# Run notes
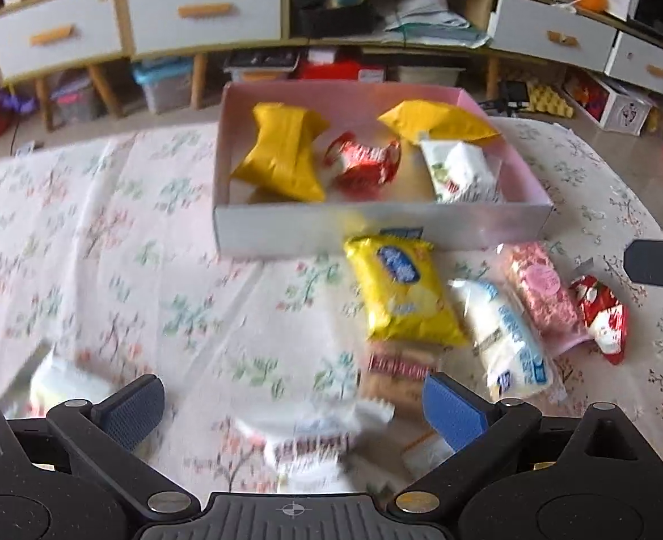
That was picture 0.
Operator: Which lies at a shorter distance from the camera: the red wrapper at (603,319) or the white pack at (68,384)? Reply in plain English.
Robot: Looks like the white pack.
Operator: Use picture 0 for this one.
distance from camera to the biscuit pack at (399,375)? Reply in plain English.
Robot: Depth: 214 mm.
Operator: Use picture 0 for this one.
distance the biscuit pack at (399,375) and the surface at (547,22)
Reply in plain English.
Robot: I'd say 1169 mm.
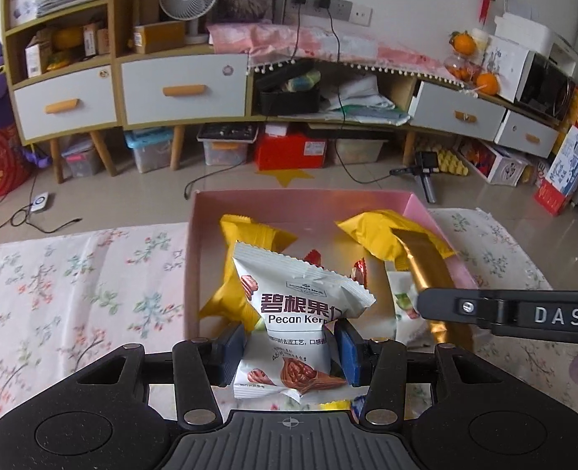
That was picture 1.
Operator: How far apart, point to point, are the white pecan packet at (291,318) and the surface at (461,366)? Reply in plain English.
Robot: Best guess: 73 mm.
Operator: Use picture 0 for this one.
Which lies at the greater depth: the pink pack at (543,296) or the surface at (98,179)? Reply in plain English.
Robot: That's the surface at (98,179).
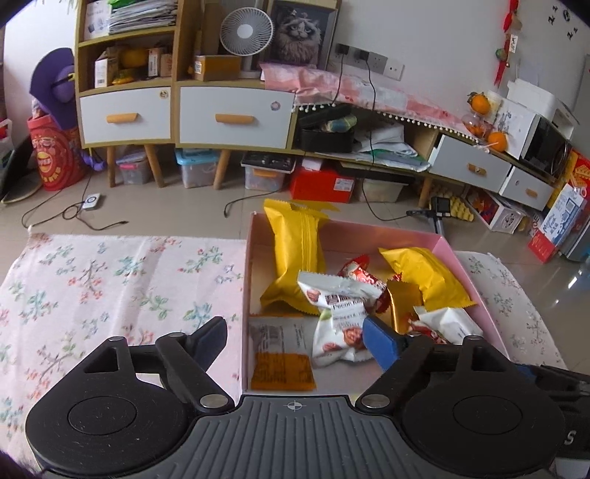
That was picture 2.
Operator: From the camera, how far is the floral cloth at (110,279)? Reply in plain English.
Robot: Around 243 mm.
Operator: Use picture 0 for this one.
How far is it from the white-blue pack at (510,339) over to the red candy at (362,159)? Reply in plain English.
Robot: It comes to 177 mm.
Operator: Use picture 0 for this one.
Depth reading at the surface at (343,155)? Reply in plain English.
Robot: 335 mm from the camera.
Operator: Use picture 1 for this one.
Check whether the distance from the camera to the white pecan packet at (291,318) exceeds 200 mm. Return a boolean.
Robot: False
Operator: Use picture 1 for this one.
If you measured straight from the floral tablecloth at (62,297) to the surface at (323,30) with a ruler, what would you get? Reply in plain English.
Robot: ~969 mm
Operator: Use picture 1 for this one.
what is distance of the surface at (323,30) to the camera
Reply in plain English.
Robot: Roughly 822 mm.
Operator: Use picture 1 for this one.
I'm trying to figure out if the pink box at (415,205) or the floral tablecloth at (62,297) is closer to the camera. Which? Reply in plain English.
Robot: It's the floral tablecloth.
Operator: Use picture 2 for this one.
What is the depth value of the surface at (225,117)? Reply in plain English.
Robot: Maybe 758 mm.
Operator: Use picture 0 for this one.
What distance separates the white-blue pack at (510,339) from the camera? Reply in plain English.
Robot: It's about 230 mm away.
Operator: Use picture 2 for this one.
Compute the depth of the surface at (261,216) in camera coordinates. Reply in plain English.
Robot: About 289 mm from the camera.
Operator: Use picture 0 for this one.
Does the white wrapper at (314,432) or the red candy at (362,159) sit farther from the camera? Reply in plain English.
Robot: My answer is the red candy.
